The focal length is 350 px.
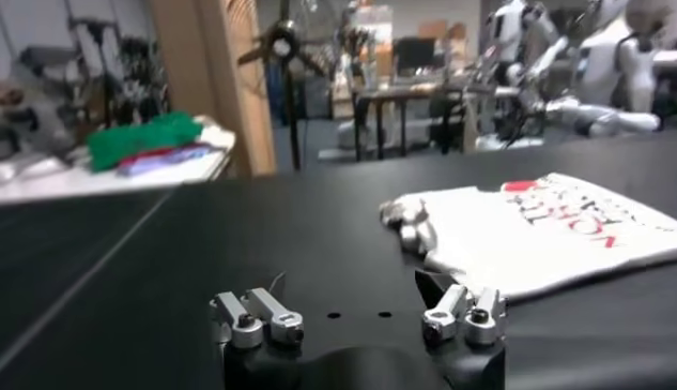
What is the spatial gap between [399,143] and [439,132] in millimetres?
529

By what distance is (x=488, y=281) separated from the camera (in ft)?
1.103

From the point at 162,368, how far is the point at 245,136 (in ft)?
2.982

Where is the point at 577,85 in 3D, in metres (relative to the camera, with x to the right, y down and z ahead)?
(1.253, -0.575, 1.831)

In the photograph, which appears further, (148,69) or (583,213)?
(148,69)

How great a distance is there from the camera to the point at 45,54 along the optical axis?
12.558 ft

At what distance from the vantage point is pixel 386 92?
7.720ft

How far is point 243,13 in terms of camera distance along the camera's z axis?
61.87 inches

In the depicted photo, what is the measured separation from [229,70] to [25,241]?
2.303ft

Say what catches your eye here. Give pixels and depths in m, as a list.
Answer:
- T-shirt (531, 236): 0.397 m

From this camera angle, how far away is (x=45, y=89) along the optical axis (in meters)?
2.265

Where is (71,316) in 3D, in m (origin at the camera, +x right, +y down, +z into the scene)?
(-0.272, 0.123, 0.354)

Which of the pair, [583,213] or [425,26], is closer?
[583,213]

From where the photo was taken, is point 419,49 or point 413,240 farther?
point 419,49

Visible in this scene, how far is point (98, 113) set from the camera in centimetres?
395.8

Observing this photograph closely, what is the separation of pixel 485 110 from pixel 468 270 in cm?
396.0

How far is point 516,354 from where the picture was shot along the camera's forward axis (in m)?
0.266

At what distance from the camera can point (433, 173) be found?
2.170 feet
